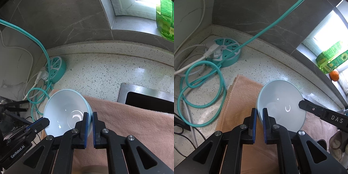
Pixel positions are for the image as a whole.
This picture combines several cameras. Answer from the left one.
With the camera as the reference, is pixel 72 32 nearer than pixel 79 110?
No

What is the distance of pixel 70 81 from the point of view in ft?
0.893

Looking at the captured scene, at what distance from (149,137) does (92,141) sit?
0.120 meters

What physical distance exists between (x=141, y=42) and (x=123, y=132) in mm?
224

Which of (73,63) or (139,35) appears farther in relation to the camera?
(73,63)

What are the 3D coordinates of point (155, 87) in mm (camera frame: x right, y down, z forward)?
(175, -2, 159)

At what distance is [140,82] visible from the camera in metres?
0.180

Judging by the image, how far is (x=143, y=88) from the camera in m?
0.171

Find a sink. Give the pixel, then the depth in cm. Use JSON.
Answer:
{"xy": [156, 99], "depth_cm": 14.6}

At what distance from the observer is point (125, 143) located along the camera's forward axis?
0.188 feet

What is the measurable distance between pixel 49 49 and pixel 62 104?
314 millimetres

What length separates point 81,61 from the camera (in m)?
0.284

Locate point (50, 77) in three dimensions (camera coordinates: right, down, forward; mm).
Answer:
(-135, -38, 283)

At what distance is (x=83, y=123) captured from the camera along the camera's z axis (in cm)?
8.8

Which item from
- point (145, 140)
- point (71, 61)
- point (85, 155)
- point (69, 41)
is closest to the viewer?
point (145, 140)

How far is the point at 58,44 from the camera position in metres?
0.304

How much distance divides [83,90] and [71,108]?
89 mm

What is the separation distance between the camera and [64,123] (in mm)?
159
